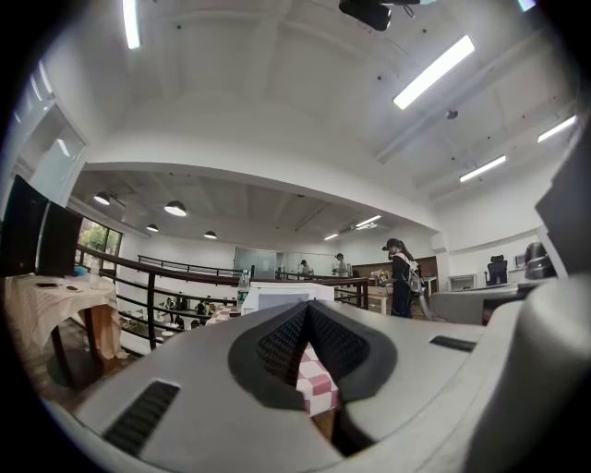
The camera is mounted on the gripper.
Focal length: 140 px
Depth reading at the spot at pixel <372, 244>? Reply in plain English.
Measured from the camera, the spot at pixel <372, 244> is 4.86 m away.
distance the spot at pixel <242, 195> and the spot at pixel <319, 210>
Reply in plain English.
The distance from the spot at pixel <242, 195> to the spot at pixel <319, 210> is 2.13 m.
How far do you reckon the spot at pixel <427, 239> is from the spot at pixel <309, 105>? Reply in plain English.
The distance separating the spot at pixel <427, 239> and the spot at pixel <309, 105> is roughly 4.93 m.
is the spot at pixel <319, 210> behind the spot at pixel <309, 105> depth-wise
yes
